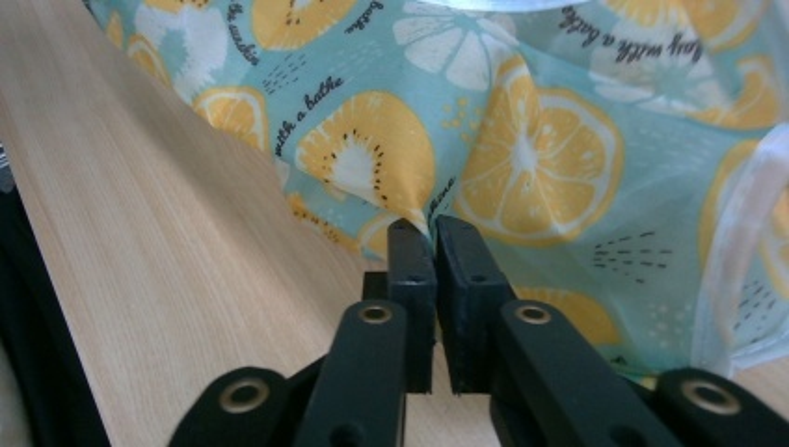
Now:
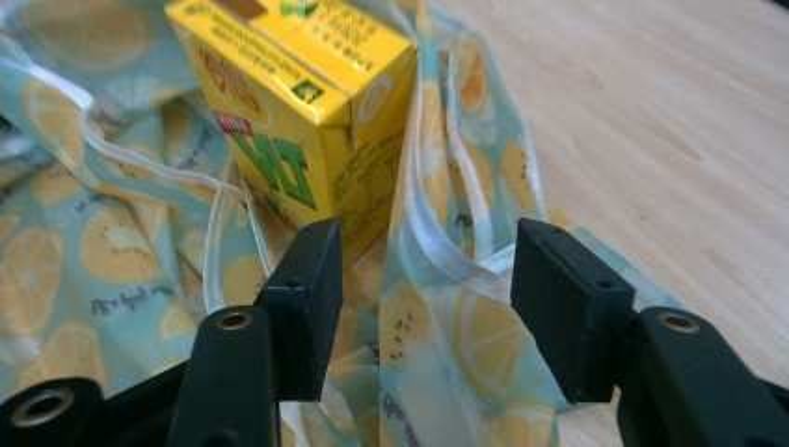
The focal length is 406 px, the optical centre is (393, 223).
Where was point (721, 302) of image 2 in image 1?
out of view
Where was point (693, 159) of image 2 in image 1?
out of view
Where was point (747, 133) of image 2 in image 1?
out of view
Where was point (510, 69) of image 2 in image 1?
out of view
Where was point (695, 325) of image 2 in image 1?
on the gripper
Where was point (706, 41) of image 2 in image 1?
out of view
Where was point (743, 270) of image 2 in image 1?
out of view
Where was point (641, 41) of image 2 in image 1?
out of view
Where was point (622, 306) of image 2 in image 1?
on the gripper
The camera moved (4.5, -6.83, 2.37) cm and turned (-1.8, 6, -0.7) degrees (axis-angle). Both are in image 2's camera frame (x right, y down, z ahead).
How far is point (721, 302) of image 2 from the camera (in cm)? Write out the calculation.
Same point in image 1: out of view, so can't triangulate
Depth ≈ 19.6 cm
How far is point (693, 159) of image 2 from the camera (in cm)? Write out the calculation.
Same point in image 1: out of view, so can't triangulate
Depth ≈ 23.7 cm
